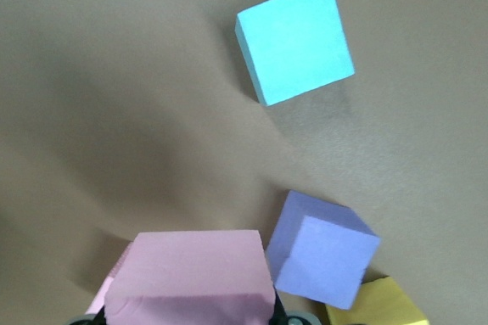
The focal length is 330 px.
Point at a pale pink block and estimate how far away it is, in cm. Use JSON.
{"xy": [191, 297], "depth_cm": 11.3}
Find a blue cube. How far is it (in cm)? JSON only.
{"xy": [290, 36], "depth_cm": 20.4}
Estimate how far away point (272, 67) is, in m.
0.21
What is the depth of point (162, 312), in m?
0.11
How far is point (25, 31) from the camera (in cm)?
26.3
